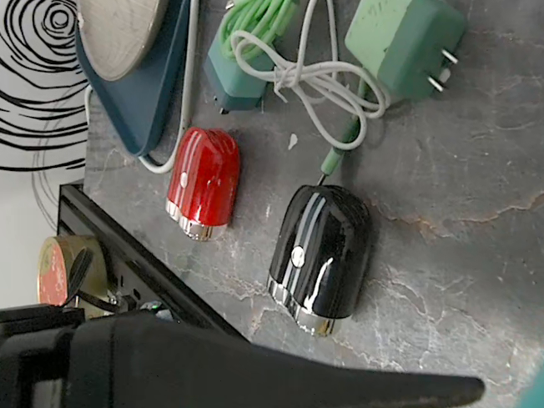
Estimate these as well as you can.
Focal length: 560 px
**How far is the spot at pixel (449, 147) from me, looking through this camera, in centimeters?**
I'd estimate 25.2 centimeters.

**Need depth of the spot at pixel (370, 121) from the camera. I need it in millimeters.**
294 millimeters.

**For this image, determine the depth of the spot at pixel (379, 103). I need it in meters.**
0.272 meters or so.

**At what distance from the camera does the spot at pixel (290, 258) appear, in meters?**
That's 0.300 meters.

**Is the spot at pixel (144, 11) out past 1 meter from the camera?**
No

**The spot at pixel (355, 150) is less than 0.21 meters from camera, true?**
No

